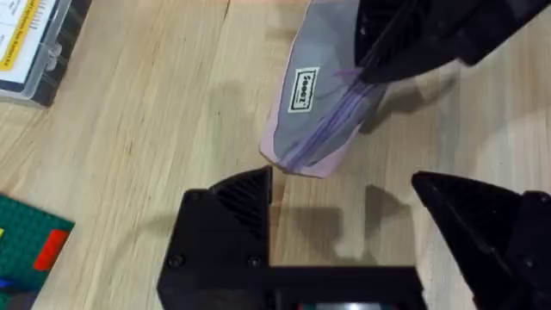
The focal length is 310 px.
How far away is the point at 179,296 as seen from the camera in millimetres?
107

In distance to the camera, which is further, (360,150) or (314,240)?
(360,150)

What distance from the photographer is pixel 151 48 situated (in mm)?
315

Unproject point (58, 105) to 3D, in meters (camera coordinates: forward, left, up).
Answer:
(0.297, 0.203, 0.050)

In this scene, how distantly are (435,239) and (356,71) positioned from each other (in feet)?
0.562

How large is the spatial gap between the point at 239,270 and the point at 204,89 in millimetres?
231

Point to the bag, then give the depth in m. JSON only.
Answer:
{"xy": [314, 112], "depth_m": 0.235}

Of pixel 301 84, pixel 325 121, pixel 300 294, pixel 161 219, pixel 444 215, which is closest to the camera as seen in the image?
pixel 300 294

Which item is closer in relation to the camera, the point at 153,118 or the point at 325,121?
the point at 325,121

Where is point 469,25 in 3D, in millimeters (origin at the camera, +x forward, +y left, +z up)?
(137, -86, 58)

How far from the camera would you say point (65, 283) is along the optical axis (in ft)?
0.853

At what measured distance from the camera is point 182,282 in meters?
0.107

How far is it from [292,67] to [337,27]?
0.047 m

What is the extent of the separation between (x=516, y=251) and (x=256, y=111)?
8.92 inches

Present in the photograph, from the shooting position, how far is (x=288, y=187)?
0.287 meters

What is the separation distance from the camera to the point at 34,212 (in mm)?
269

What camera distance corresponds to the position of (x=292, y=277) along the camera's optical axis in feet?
0.342

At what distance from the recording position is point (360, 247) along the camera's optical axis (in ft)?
0.910
